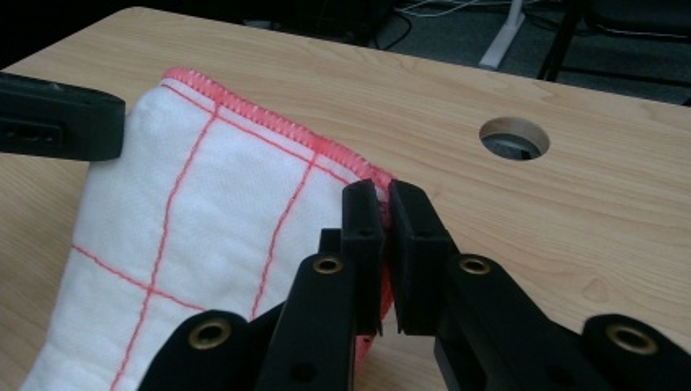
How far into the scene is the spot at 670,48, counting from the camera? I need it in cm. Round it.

Roughly 137 cm from the viewpoint.

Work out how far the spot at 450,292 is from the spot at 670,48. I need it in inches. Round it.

That's roughly 75 in.

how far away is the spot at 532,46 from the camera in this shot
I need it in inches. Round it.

I'd estimate 57 in.

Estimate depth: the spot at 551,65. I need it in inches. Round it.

Around 34 in.

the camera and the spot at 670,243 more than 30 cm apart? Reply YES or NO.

NO

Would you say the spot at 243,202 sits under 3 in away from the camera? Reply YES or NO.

NO

